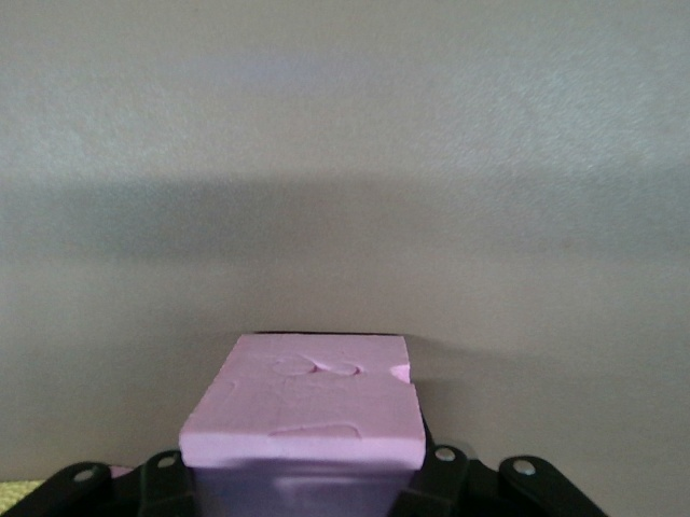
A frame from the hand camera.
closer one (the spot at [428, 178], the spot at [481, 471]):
spot at [481, 471]
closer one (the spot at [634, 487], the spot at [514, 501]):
spot at [514, 501]
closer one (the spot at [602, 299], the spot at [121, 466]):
spot at [602, 299]
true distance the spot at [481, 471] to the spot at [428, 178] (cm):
9.3
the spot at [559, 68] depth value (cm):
13.7
